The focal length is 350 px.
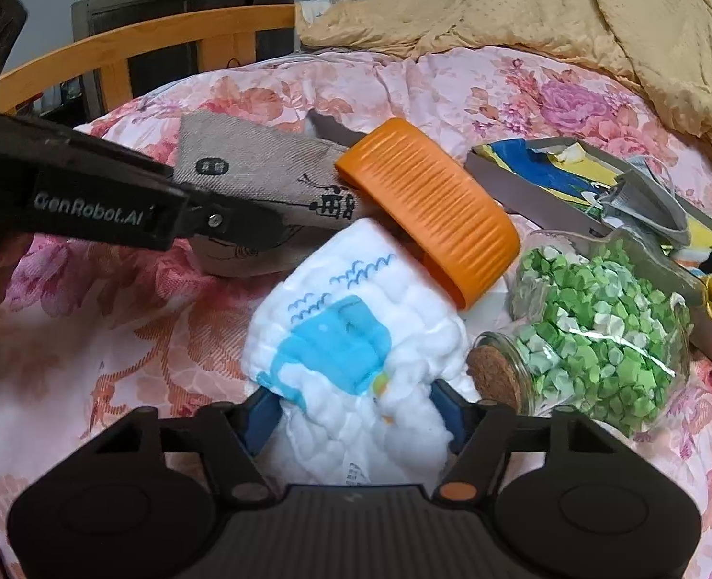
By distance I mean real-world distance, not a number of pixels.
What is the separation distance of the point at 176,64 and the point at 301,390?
2.013 ft

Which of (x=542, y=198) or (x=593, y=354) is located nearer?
(x=593, y=354)

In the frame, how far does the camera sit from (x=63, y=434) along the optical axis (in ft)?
0.410

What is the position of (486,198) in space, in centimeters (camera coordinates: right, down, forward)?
(6.3, -4.5, 16.1)

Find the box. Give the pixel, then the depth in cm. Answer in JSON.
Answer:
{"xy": [532, 186], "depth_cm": 29.0}

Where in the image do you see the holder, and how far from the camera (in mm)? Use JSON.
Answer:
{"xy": [428, 209], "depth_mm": 158}

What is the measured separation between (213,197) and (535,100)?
56.7 centimetres

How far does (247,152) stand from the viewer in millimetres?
157

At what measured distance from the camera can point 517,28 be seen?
501 millimetres

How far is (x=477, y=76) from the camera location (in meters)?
0.508

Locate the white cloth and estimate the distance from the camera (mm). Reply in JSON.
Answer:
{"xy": [355, 349], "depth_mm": 130}

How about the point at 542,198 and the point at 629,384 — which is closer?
the point at 629,384

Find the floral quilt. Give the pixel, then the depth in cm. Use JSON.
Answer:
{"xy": [110, 343], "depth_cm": 15.3}

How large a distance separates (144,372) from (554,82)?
26.76 inches

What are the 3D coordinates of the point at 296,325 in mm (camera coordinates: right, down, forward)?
(-23, 14, 134)

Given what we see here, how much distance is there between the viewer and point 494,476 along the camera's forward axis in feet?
0.189

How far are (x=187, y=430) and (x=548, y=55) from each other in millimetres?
752

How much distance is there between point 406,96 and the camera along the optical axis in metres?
0.469

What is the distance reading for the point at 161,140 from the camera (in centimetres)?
26.7

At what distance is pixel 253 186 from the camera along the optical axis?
0.494 feet
